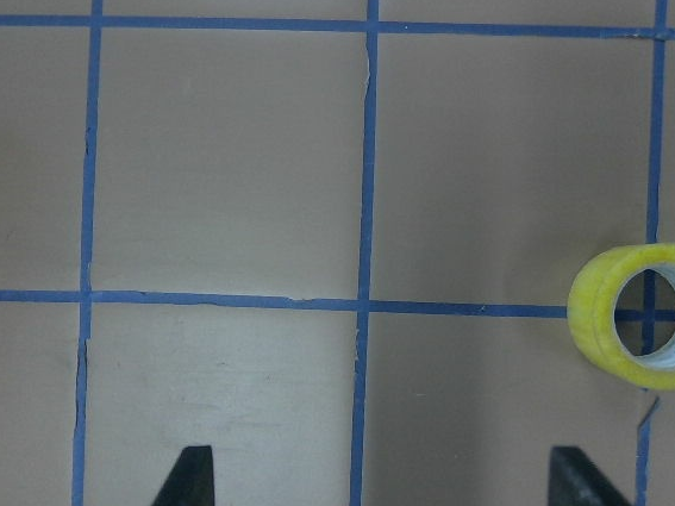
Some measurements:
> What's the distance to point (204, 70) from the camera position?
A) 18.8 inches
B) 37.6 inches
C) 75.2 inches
A
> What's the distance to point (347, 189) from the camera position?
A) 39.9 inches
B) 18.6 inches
B
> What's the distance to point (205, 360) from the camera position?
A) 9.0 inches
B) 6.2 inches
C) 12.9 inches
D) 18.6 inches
D
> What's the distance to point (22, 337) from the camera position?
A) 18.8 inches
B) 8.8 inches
A
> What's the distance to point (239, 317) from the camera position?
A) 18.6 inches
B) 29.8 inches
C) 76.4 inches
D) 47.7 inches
A
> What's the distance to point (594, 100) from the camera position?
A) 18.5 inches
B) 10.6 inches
A
